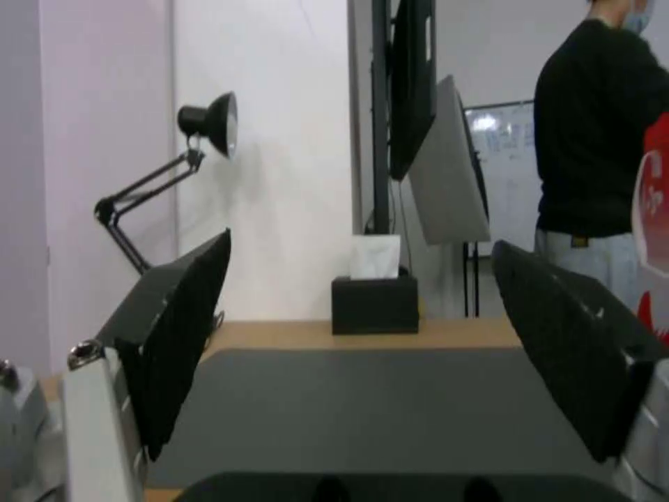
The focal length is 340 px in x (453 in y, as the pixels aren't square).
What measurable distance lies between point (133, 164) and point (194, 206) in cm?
19.7

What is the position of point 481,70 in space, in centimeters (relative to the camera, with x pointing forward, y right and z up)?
(289.4, 127.8, 117.1)

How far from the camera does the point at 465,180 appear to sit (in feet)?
6.008

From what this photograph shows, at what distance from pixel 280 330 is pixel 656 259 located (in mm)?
712

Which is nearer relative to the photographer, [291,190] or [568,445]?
[568,445]

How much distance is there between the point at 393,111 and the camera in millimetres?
1138

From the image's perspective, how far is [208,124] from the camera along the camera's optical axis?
0.808m

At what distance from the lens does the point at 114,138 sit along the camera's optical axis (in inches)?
39.13

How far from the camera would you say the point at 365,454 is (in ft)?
1.088

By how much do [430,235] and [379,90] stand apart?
4.172 ft

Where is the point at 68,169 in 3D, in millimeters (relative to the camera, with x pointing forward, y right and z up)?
(1009, -788, 185)

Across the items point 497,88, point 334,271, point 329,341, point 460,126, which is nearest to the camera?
point 329,341

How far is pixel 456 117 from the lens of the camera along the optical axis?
1725 millimetres

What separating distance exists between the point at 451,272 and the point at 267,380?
2722 mm

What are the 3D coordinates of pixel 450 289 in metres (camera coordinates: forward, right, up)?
(2.998, 1.041, -0.246)

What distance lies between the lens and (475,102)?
2.892 meters

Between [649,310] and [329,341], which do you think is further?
[329,341]

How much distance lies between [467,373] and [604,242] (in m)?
0.971

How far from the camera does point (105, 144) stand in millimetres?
997

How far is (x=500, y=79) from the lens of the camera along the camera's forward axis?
2.872 meters

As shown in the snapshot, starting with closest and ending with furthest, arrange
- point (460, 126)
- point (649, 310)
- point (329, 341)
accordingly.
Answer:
1. point (649, 310)
2. point (329, 341)
3. point (460, 126)

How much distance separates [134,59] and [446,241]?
5.717ft

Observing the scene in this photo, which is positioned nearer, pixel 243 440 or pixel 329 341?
pixel 243 440
